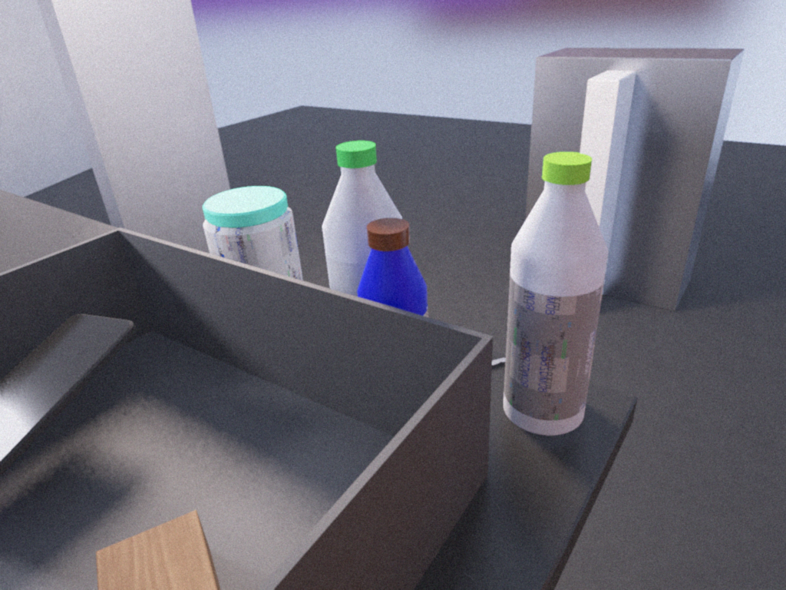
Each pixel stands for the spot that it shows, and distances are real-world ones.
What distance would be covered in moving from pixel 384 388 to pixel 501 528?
125 millimetres

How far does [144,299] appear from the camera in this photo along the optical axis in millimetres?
567

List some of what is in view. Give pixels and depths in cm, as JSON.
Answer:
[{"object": "bottle", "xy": [554, 302], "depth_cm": 36.9}]

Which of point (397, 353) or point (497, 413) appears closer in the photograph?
point (397, 353)

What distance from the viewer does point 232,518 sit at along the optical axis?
1.218 ft

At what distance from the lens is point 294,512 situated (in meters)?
0.373

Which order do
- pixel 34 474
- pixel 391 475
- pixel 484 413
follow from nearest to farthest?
pixel 391 475 → pixel 484 413 → pixel 34 474

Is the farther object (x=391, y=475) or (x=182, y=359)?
(x=182, y=359)

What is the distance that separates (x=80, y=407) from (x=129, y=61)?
1767mm

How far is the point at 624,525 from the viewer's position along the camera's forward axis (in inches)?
50.43

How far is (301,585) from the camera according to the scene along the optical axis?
0.217m

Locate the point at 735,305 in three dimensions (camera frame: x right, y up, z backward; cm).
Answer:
(130.6, -3.9, -208.0)

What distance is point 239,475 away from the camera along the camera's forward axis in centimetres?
40.5

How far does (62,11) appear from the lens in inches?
65.83

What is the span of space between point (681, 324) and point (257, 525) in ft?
6.517

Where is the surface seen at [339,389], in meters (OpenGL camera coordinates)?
(-0.043, -0.076, -0.444)

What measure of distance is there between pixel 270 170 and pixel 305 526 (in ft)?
12.961

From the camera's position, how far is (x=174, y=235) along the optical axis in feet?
7.146
